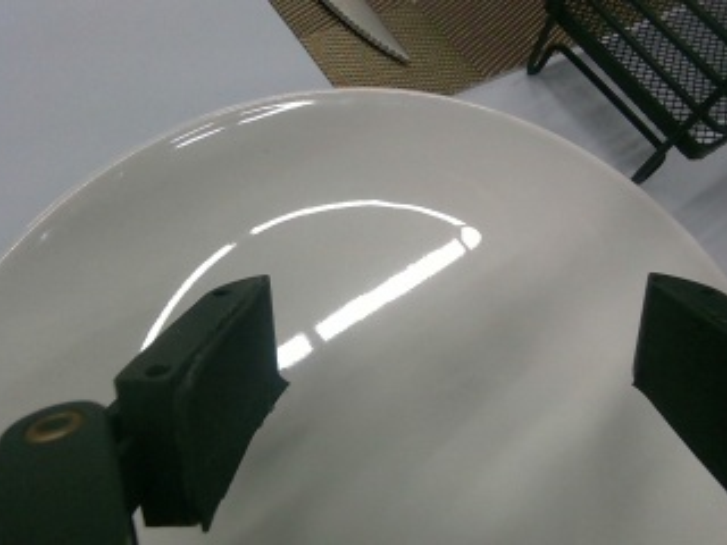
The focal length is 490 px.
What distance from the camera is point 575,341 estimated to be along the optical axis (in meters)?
0.14

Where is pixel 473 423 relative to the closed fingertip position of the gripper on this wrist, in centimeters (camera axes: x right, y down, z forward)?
(1.0, 3.4, 2.1)

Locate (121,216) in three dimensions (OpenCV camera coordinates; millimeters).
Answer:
(-62, -14, 134)

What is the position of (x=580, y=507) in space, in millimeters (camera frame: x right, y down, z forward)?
(55, 60, 120)

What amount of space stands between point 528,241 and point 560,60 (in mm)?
100

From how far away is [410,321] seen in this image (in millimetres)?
144

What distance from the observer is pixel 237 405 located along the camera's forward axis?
3.12 inches

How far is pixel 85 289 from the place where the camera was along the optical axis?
0.13 meters

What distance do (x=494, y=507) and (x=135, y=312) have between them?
10.5cm

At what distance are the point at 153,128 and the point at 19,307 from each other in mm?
74

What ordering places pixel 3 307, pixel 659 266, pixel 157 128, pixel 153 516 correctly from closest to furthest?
pixel 153 516 → pixel 3 307 → pixel 659 266 → pixel 157 128

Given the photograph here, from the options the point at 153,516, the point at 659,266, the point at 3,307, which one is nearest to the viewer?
the point at 153,516

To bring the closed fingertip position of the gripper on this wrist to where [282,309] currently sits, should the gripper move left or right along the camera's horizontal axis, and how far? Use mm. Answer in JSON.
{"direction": "left", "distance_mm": 43}

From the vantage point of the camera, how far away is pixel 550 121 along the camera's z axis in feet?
0.61

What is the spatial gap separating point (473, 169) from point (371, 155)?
3.3 cm

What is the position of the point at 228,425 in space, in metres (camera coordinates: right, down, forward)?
(-0.020, 0.023, 0.076)

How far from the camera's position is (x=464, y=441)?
0.428 ft

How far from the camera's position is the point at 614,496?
120mm

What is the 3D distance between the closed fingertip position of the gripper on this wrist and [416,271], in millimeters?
38

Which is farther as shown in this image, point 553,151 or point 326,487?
point 553,151

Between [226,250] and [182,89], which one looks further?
[182,89]

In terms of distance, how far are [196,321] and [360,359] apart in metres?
0.07

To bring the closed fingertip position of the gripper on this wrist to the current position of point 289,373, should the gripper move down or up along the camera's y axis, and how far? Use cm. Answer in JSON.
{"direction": "down", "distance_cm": 2.0}

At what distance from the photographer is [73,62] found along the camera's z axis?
0.18 metres

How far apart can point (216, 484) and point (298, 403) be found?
6.1 centimetres

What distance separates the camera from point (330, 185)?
153 mm

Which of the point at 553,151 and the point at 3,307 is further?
the point at 553,151
